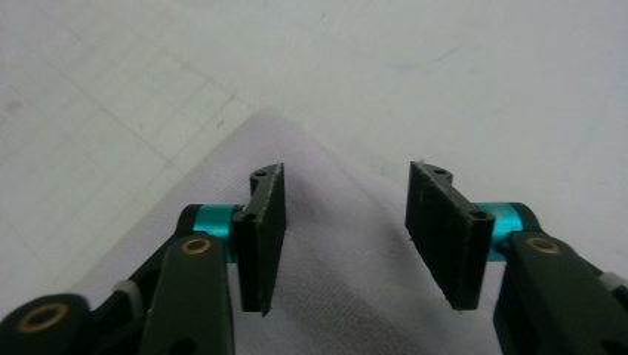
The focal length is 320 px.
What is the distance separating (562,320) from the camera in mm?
48

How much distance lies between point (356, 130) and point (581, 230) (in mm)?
101

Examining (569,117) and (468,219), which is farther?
(569,117)

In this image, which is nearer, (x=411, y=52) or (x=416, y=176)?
(x=416, y=176)

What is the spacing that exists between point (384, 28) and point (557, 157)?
0.351ft

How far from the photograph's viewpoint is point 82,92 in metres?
0.18

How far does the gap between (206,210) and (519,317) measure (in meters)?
0.07

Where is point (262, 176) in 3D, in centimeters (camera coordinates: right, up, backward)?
(-1.5, 0.0, -9.4)

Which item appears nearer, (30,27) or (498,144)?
(498,144)

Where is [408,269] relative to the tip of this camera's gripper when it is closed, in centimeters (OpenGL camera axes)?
(2.9, -3.1, -1.7)

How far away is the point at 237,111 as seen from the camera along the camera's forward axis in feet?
0.55

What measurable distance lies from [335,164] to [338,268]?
4.7 cm

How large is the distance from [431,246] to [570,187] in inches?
3.64

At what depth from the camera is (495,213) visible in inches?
3.03

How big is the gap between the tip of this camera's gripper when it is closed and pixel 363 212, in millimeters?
32

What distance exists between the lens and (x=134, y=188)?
0.16m

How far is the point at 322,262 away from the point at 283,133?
0.07 meters

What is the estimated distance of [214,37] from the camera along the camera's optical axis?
0.615 feet

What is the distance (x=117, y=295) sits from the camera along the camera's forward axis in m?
0.06

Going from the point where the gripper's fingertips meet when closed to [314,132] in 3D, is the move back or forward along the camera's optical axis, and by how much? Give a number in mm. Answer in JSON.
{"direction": "forward", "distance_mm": 45}

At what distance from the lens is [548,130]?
14.6 cm

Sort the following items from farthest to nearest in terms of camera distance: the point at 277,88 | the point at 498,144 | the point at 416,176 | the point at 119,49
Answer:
the point at 119,49
the point at 277,88
the point at 498,144
the point at 416,176

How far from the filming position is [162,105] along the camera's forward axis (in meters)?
0.17

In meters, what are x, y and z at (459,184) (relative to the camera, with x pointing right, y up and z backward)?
(0.064, -0.003, -0.140)

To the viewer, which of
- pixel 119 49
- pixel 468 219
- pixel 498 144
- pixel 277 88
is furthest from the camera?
pixel 119 49

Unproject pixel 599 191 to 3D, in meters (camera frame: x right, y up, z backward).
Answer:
(0.120, -0.006, -0.134)

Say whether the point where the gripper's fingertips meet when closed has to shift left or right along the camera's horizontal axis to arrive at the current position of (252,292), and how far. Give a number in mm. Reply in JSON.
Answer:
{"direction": "left", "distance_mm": 23}
